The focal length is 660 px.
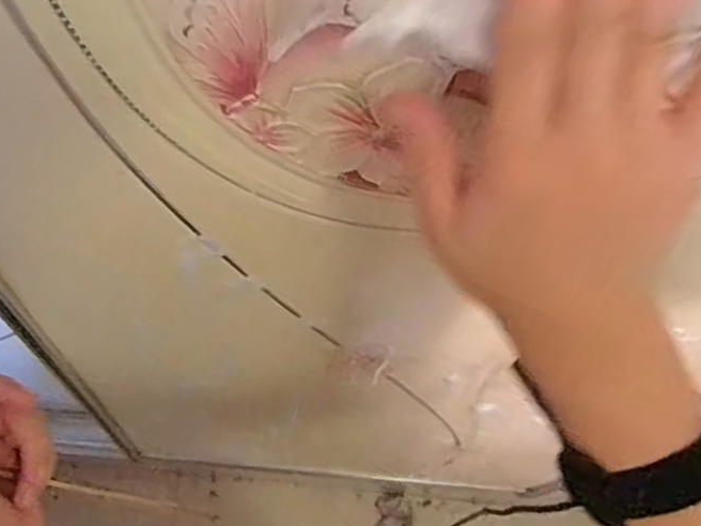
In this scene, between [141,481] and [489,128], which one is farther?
[141,481]

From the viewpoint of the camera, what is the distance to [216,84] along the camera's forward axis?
263 millimetres

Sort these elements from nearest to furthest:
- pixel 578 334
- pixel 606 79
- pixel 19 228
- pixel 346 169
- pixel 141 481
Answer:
pixel 606 79, pixel 578 334, pixel 346 169, pixel 19 228, pixel 141 481

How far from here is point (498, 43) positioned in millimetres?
231

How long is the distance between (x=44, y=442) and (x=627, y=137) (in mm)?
284

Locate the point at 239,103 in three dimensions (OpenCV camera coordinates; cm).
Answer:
(-4.8, -6.7, 27.2)

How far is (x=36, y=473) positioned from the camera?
0.304 m

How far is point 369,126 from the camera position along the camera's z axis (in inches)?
11.52

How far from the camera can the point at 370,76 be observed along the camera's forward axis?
264 millimetres

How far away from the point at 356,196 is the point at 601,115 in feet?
0.437

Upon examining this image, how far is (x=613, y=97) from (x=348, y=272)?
21.2cm

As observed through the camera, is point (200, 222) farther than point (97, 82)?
Yes

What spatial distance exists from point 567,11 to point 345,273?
0.227 metres

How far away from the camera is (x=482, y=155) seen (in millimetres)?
246

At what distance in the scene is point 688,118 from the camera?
0.242 m

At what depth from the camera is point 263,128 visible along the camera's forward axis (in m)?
0.289

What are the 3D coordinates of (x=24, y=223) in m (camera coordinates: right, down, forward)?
(-0.193, -0.024, 0.357)

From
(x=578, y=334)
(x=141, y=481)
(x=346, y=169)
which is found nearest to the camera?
(x=578, y=334)

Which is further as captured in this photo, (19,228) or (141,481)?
(141,481)

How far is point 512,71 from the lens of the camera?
23.3cm

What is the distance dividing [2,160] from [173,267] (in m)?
0.136

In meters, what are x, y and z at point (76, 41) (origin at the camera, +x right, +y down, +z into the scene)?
(-0.104, -0.085, 0.236)

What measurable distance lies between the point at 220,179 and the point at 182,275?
0.110 meters
